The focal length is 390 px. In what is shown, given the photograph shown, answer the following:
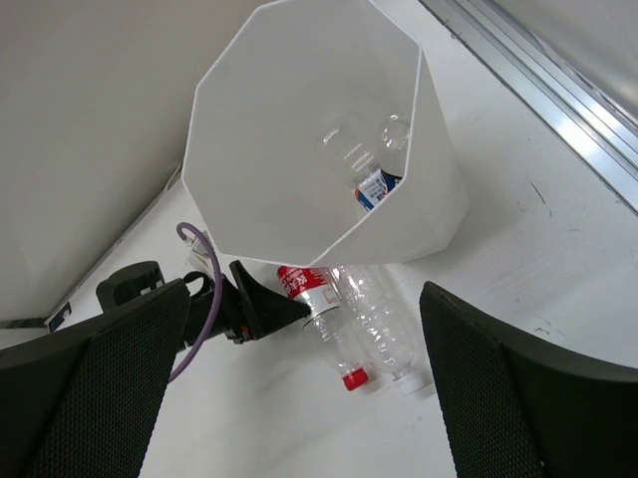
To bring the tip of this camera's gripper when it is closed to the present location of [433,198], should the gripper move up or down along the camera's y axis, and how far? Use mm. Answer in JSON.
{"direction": "up", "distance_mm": 54}

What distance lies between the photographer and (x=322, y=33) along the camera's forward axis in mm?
331

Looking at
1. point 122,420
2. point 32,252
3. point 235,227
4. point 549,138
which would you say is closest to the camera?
point 122,420

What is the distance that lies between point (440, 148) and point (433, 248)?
0.179m

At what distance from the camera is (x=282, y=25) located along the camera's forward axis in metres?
0.325

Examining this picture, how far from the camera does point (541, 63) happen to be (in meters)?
0.467

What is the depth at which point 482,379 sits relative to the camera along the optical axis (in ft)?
0.300

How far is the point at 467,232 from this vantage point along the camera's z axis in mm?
487

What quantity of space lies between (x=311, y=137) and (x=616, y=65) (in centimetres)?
34.3

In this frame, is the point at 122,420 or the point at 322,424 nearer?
the point at 122,420

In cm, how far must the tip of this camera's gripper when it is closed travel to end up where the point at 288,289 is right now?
40.5

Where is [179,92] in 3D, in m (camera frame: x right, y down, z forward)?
(-0.239, -0.263, 0.665)

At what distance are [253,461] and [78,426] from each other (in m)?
0.613

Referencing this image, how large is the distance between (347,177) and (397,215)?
181 mm

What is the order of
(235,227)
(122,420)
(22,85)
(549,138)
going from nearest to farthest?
(122,420) → (235,227) → (549,138) → (22,85)

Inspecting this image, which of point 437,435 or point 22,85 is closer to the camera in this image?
point 437,435

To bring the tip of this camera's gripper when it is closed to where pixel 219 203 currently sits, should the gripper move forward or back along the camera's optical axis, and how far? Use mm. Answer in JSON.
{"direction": "forward", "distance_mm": 194}

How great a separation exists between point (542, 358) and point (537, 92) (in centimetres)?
49.1

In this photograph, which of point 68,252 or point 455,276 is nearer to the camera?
point 455,276

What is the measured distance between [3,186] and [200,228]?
1.075ft

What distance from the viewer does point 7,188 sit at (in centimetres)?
65.8

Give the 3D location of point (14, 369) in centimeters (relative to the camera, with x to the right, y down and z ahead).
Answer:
(-5.4, 2.2, 6.8)

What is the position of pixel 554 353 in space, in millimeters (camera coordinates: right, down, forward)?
(50, 23, 82)

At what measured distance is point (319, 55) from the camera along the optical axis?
1.167 ft

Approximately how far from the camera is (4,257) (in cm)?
77.9

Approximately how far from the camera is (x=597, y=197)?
42.0 cm

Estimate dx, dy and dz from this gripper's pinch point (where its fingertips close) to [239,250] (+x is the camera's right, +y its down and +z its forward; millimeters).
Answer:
(-57, -12, 164)
